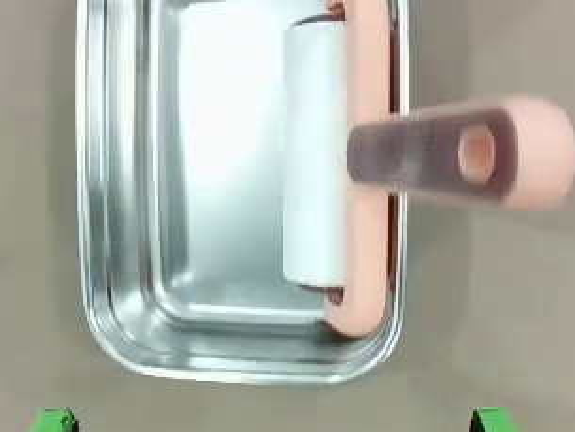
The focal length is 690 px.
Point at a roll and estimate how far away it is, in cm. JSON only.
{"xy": [313, 44], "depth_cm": 24.5}
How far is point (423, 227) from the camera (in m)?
0.29
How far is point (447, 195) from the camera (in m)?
0.16
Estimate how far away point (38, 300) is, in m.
0.33
